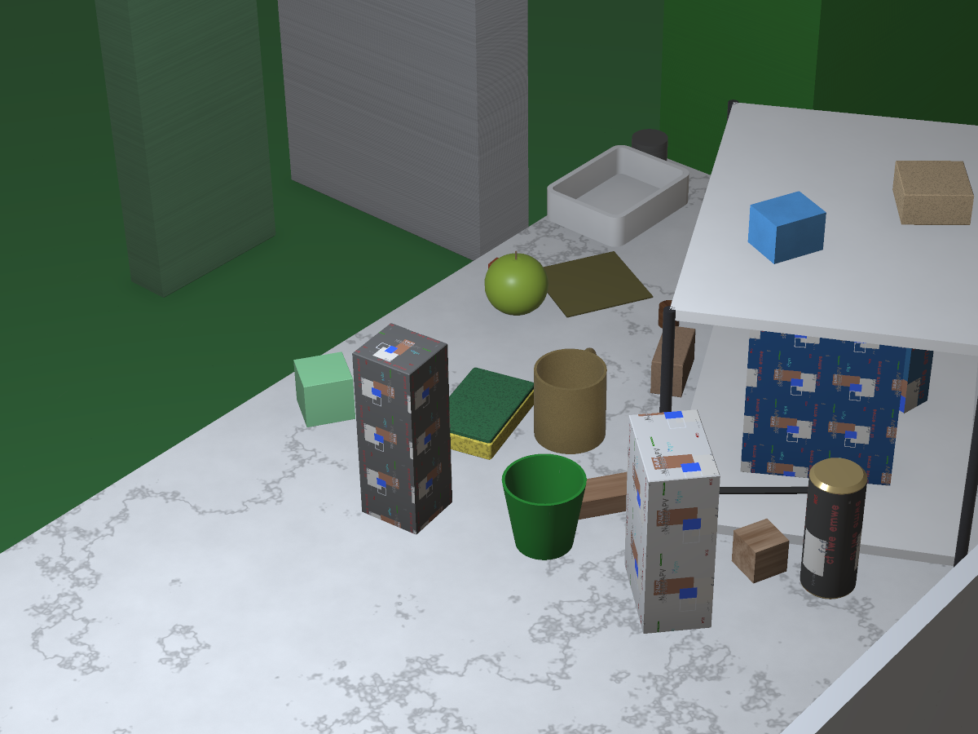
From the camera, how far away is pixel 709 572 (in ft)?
6.36

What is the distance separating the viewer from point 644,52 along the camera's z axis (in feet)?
14.30

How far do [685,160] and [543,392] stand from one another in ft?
4.82

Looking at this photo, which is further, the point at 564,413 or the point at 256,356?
the point at 256,356

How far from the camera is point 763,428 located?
83.37 inches

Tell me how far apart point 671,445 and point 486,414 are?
1.134 ft

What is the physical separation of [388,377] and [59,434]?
1417 mm

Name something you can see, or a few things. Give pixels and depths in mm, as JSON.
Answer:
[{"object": "tile", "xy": [593, 284], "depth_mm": 2468}, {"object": "box", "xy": [403, 427], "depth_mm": 2027}]

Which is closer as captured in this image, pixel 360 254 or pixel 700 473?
pixel 700 473

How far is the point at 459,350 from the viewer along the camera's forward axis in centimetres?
236.3

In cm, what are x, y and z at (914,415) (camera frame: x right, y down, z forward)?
(44.7, 5.1, 222.9)

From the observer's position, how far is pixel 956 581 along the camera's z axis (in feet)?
5.71

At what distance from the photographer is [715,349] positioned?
2.34 m

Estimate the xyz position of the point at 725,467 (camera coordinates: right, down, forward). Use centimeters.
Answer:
(24.1, 10.3, 216.0)

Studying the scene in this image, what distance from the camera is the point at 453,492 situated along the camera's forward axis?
7.059 ft

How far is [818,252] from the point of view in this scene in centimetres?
203.5

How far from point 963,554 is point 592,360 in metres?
0.43

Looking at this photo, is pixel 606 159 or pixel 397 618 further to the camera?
pixel 606 159
